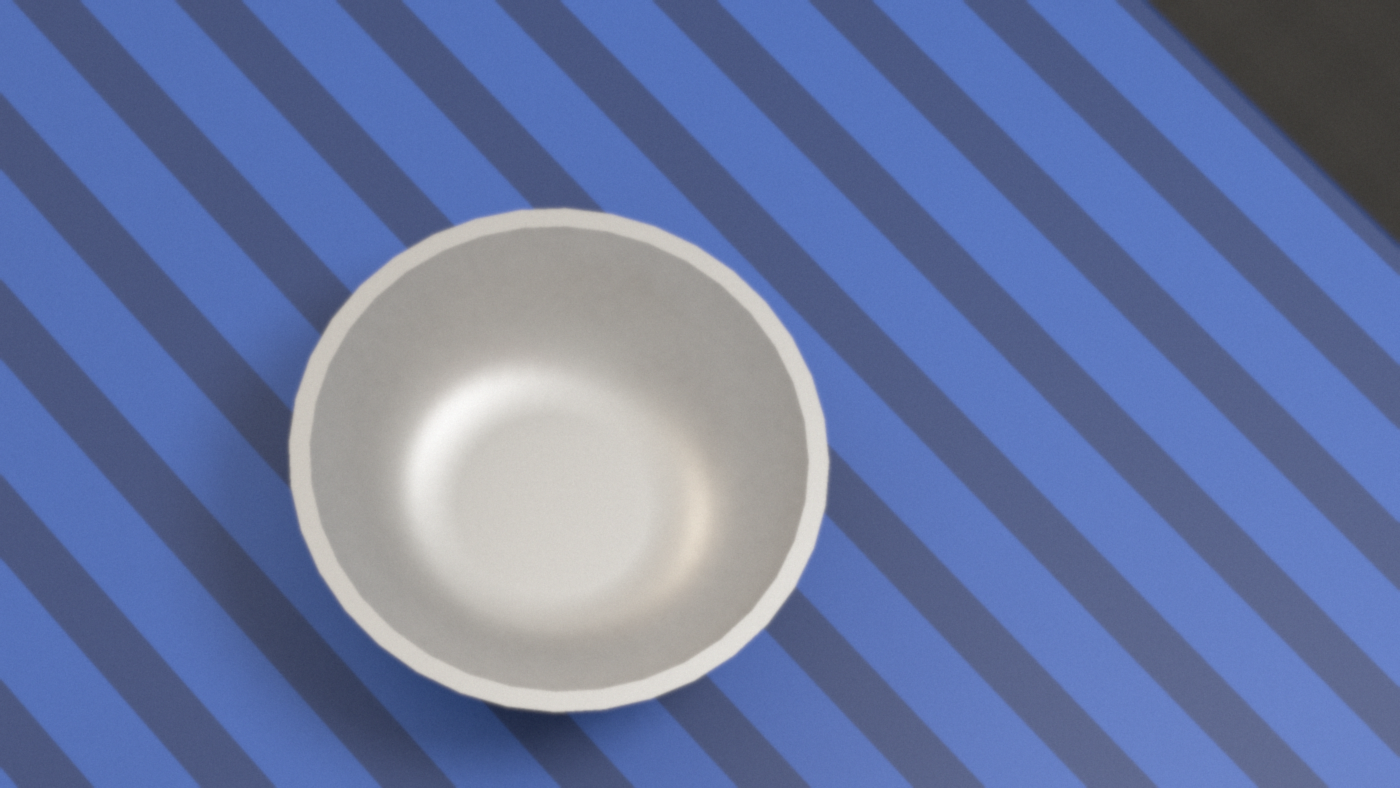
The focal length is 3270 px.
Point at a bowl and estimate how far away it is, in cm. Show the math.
Position in the image: (558, 460)
Edges: (300, 386), (817, 533)
Span in the image = sqrt((817 - 300)**2 + (533 - 386)**2) = 537 px
True span ~ 8.0 cm
Depth = focal length * true span / span in the image = 3270 * 8.0 / 537 = 48.7 cm
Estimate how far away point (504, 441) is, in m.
0.511
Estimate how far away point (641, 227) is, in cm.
50.3
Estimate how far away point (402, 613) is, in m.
0.489
